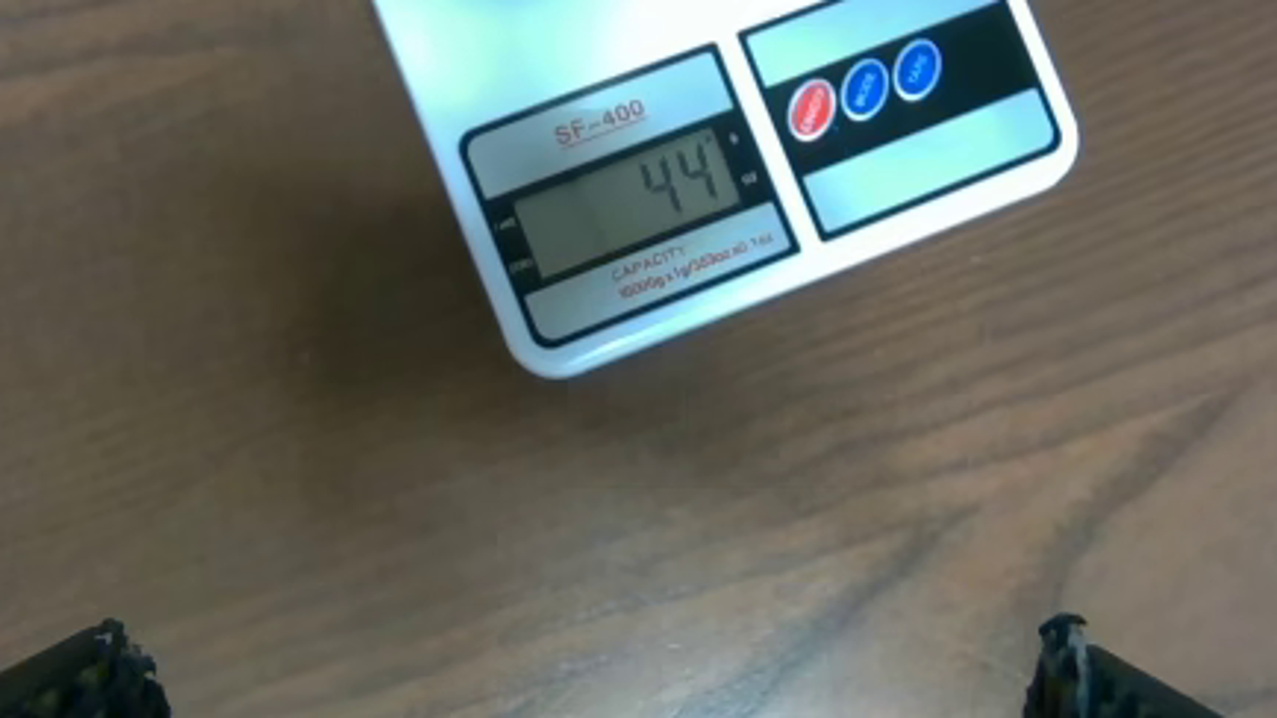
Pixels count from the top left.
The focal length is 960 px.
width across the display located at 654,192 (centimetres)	2.0
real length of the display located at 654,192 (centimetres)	5.0
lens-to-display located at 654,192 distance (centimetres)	22.7
